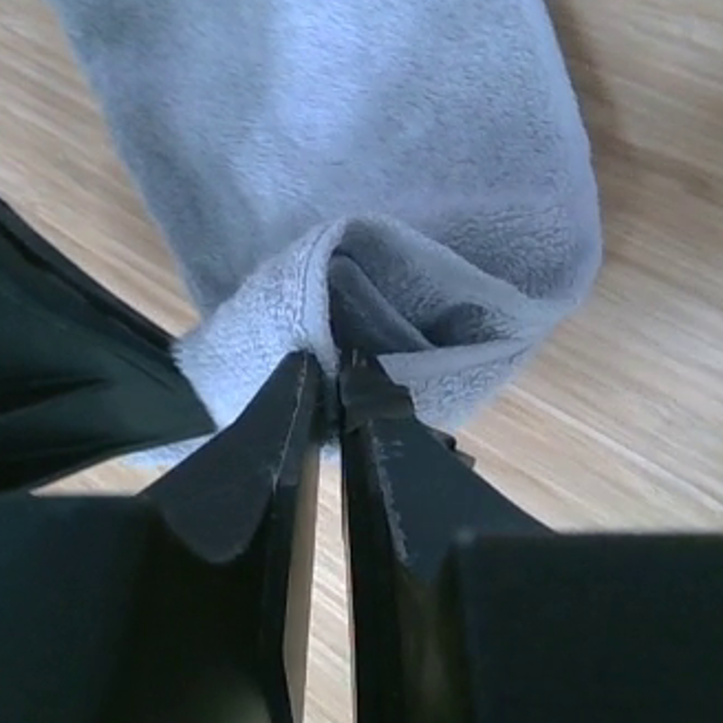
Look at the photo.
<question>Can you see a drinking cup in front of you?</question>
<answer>No, there is no drinking cup in view.</answer>
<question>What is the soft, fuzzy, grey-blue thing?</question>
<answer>A towel</answer>
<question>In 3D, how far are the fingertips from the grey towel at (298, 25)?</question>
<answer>Approx. 109 millimeters.</answer>
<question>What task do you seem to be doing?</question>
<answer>I seem to be gripping a towel to fold or move it.</answer>
